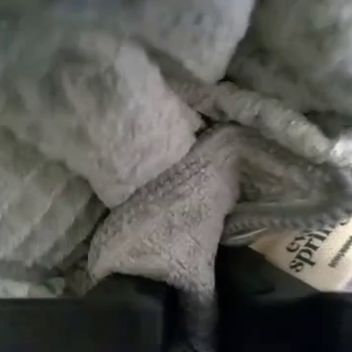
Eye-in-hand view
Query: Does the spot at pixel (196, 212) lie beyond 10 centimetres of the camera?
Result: no
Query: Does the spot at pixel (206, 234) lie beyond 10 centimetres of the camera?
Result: no
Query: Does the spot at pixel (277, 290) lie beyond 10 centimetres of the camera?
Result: no
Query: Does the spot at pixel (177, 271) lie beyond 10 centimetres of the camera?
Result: no
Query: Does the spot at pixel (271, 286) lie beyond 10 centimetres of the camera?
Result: no
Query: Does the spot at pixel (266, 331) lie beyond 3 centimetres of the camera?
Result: yes
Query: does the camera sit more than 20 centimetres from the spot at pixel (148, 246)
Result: no
